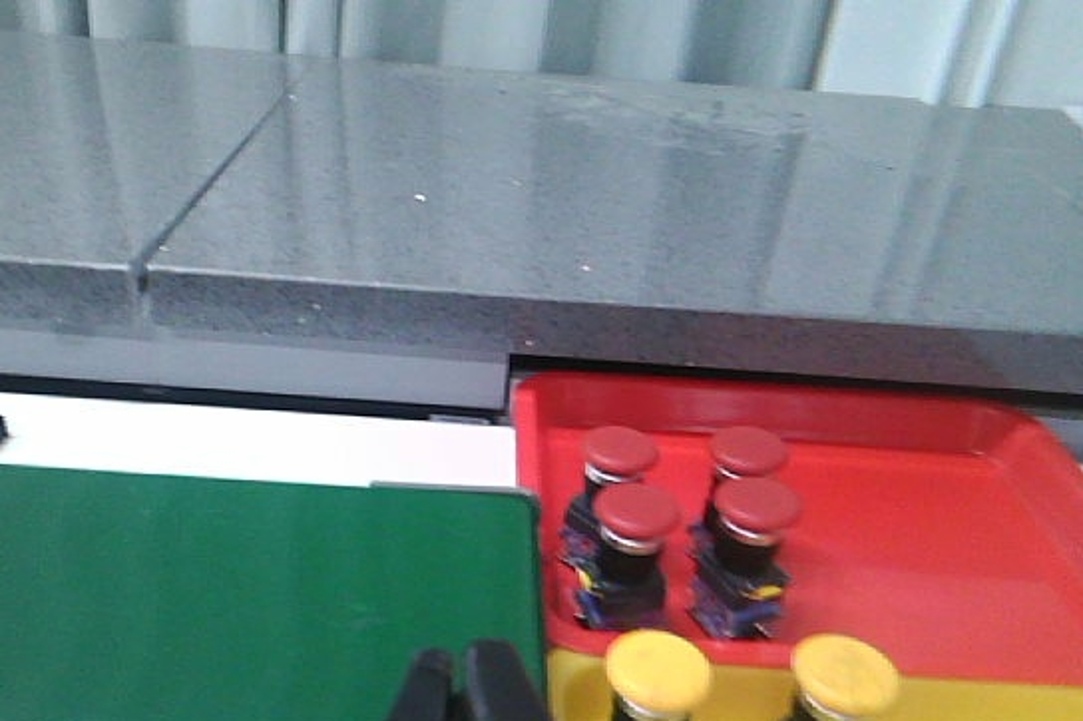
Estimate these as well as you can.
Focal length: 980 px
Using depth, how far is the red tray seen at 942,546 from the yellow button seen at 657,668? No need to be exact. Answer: Just about 27cm.
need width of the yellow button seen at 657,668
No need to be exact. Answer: Best guess: 4cm.
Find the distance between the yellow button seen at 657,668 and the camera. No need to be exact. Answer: Roughly 35cm from the viewpoint.
